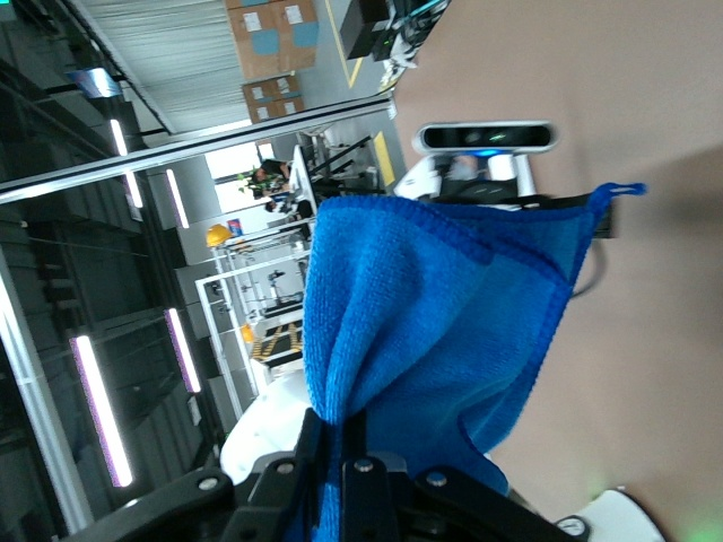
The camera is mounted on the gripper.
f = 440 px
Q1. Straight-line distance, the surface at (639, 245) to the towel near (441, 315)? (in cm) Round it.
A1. About 54 centimeters.

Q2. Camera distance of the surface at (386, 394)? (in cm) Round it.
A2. About 16 centimeters.

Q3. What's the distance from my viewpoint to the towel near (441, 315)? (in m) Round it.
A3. About 0.15 meters.

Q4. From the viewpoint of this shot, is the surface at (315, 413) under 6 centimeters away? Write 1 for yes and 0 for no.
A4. 0

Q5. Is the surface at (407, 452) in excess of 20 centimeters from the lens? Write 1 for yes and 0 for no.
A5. 0

